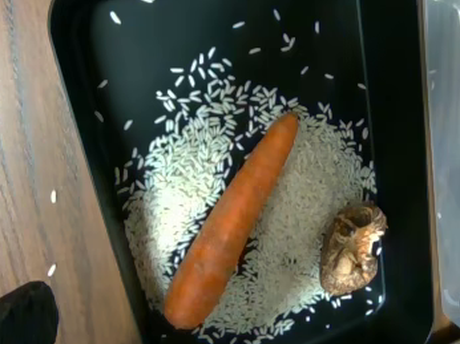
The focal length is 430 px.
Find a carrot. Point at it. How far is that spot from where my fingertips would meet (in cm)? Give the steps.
Where the fingertips would meet: pixel (256, 302), depth ~ 9.5 cm
Carrot: pixel (206, 270), depth ~ 23.4 cm
Ahead = object depth - fingertip depth = 23.4 - 9.5 = 13.9 cm
Right of the fingertips ~ -2.9 cm
Down from the fingertips ~ 3.2 cm
Straight-line distance = sqrt(ahead**2 + right**2 + down**2) = sqrt(13.9**2 + (-2.9)**2 + 3.2**2) = 14.6 cm
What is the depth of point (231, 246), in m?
0.24
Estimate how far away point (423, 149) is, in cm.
26.1
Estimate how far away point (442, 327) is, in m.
0.36
